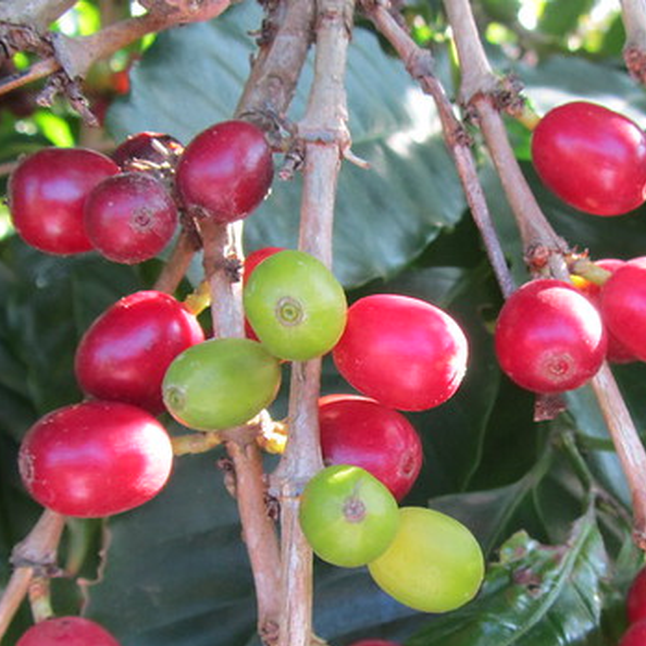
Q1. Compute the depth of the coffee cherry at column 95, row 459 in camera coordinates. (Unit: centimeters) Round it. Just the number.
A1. 14

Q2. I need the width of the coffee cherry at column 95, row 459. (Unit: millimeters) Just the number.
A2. 15

